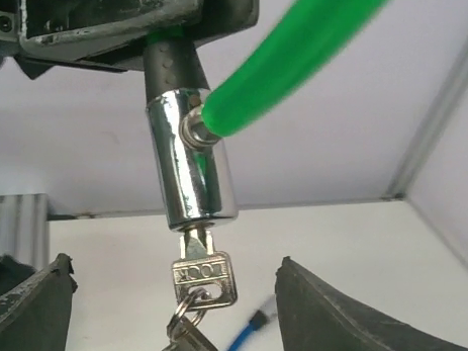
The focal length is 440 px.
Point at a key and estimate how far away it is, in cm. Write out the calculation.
Location: (202, 268)
Edge pixels: (195, 227), (208, 309)
Span in pixels = √((208 − 195)² + (309 − 227)²) = 83 px
Physical span ≈ 2.4 cm
Distance = focal length × physical span ÷ span in pixels = 440 × 2.4 ÷ 83 = 12.7 cm
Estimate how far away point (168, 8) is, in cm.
12.2
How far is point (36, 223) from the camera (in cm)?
71.9
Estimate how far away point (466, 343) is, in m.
0.637
